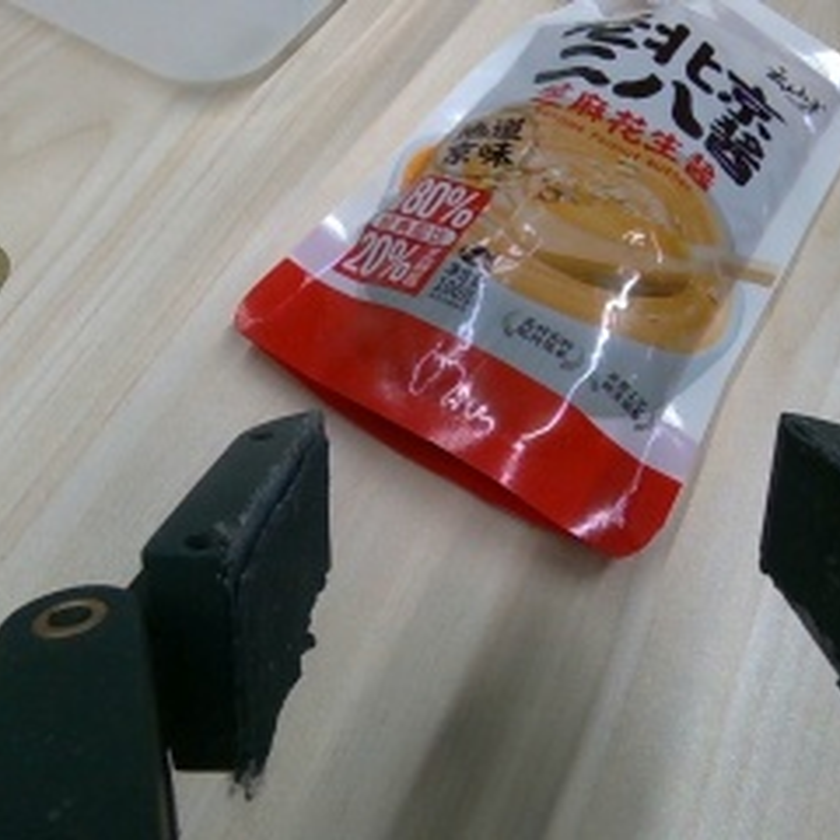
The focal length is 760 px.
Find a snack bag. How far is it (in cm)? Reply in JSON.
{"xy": [516, 306], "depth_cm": 14.6}
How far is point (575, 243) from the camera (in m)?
0.153
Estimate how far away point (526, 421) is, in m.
0.138
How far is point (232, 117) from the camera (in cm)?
18.6
